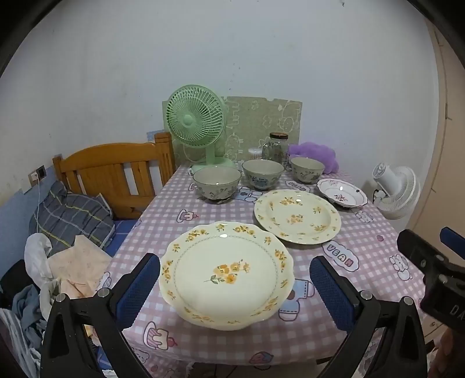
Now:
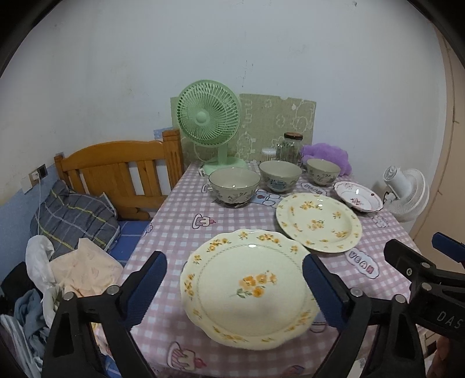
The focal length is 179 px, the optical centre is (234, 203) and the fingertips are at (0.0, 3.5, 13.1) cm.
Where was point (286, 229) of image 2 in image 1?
[262, 222]
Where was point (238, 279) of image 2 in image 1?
[213, 267]
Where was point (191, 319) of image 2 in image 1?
[166, 301]
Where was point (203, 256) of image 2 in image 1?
[181, 245]
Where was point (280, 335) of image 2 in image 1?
[246, 318]
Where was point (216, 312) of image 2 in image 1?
[189, 294]
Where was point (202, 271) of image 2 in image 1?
[180, 258]
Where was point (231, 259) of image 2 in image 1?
[208, 248]
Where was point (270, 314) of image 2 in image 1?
[240, 299]
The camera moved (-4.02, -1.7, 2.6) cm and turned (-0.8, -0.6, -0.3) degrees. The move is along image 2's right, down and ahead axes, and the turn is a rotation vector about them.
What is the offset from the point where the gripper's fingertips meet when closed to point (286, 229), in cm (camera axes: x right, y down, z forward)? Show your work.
Same point in image 1: (262, 222)
Lens distortion: too large to triangulate
Estimated depth ≈ 32.9 cm
Right of the camera ≈ 10.0 cm
Down from the camera ≈ 5.1 cm
Offset = (right, down, depth) - fingertips = (10.0, 5.1, 32.9) - (0.0, 3.5, 13.1) = (10.0, 1.6, 19.8) cm
Between the fingers? no
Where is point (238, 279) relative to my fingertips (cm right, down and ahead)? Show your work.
Same point in image 1: (213, 267)
Lens distortion: too large to triangulate
Estimated depth ≈ 26.8 cm
Right of the camera ≈ 0.7 cm
Down from the camera ≈ 12.2 cm
Offset = (right, down, depth) - fingertips = (0.7, 12.2, 26.8) - (0.0, 3.5, 13.1) = (0.7, 8.7, 13.7) cm
Between the fingers? no
